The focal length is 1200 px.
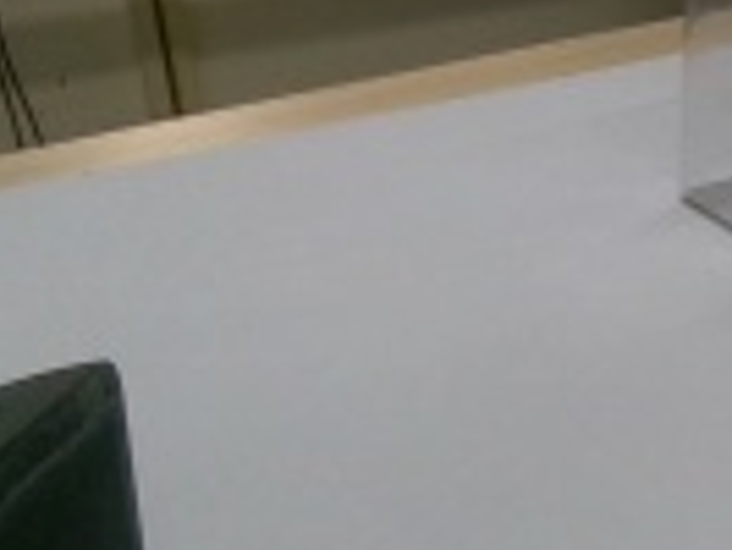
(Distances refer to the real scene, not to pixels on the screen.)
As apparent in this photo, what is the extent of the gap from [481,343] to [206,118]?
0.270m

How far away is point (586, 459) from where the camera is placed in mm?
281

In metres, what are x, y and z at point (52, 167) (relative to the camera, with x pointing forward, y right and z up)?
(0.532, -0.126, 0.044)

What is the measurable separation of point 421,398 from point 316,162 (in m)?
0.161

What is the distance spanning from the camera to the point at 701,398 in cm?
29.7

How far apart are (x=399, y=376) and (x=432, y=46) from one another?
1450mm

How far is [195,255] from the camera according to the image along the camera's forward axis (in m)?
0.393

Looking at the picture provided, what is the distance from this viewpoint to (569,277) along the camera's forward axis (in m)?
0.359

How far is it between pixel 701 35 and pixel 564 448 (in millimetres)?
152

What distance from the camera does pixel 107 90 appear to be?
1.578 meters

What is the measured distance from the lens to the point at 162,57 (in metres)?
1.585

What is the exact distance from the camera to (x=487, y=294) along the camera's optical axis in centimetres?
35.5

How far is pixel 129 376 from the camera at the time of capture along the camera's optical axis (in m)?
0.332

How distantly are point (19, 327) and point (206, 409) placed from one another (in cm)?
7.5

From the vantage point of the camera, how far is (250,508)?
28.0 centimetres

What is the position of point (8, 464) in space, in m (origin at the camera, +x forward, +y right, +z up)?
(0.077, -0.021, -0.012)

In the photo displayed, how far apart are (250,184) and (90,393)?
0.358m

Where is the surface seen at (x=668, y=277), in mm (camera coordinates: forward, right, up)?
(353, 92, -1)
